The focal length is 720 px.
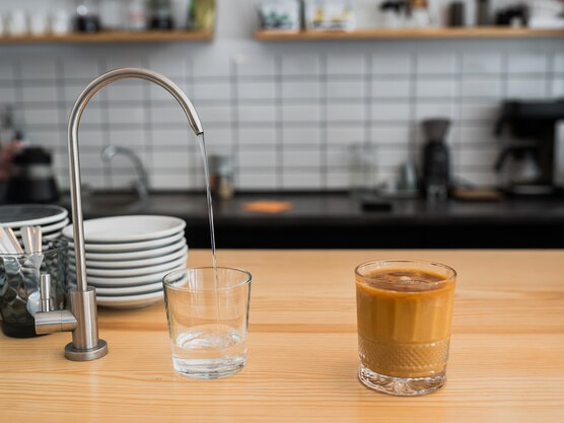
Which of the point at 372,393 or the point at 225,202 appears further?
the point at 225,202

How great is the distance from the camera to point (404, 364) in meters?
0.91

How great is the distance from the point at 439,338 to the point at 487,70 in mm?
2491

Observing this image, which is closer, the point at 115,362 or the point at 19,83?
the point at 115,362

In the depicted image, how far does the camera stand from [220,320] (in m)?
0.96

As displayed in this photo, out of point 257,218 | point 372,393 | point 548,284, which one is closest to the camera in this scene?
point 372,393

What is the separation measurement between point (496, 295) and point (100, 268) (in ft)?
2.29

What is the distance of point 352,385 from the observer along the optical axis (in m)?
0.92

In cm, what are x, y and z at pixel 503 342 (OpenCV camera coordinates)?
(33, 19, 107)

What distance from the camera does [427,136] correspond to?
3.15 meters

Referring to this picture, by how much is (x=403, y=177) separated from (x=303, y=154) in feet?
1.49

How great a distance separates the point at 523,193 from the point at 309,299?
1.98m

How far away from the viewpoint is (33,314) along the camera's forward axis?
1.10 m

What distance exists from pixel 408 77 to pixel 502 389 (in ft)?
8.00

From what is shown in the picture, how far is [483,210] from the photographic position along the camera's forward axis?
2.72 m

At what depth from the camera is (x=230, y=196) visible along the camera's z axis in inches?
124

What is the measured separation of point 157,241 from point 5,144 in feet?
7.26

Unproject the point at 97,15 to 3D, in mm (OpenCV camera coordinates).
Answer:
(-812, -863, 3168)

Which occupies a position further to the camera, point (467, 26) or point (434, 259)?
point (467, 26)

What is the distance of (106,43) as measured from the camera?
3215 mm

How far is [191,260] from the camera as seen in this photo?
1.58 meters

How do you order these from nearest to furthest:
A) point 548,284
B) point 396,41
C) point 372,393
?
point 372,393
point 548,284
point 396,41

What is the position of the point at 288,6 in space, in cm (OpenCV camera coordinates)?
(3, -85, 297)
